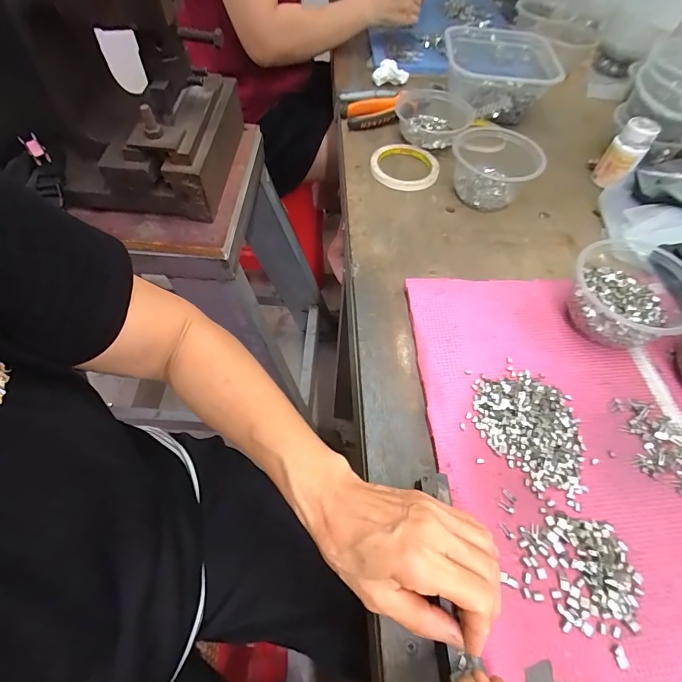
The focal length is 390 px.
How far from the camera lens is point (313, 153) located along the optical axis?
90.5 centimetres

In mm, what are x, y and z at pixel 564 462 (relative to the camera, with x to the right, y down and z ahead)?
(190, 103, 330)

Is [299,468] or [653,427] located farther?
[653,427]

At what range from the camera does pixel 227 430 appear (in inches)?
12.56

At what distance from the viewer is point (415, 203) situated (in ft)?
1.72

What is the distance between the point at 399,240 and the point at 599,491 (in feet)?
1.08

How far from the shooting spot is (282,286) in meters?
1.04

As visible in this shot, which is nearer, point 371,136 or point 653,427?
point 653,427

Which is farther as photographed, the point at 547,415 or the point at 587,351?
the point at 587,351

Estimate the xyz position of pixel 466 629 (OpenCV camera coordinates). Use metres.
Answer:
(0.076, 0.175, 0.235)

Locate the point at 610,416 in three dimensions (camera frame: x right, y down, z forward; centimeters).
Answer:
(25.0, 7.0, 36.1)

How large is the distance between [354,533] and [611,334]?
31.2cm

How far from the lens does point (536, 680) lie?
25.6 cm

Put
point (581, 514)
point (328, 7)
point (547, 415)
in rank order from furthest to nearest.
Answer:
1. point (328, 7)
2. point (547, 415)
3. point (581, 514)

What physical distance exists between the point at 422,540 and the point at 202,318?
10.16 inches

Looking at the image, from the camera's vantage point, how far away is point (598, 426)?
35.5 centimetres

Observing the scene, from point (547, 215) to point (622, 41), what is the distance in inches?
18.29

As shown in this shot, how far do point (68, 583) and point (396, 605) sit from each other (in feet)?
0.66

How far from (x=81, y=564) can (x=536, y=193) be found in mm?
646

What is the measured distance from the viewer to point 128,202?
0.53 metres

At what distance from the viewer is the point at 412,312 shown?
16.43 inches

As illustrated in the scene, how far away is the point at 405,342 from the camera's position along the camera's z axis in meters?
0.41

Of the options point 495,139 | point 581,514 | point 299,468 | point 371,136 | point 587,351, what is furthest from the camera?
point 371,136
